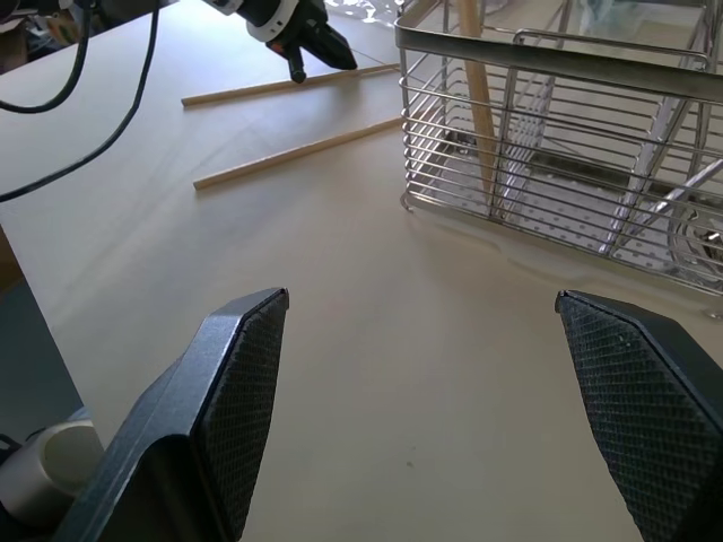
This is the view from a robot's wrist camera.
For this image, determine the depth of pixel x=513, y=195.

13.4 inches

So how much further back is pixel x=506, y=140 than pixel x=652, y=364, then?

7.8 inches

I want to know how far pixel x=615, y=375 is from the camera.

3.1 inches

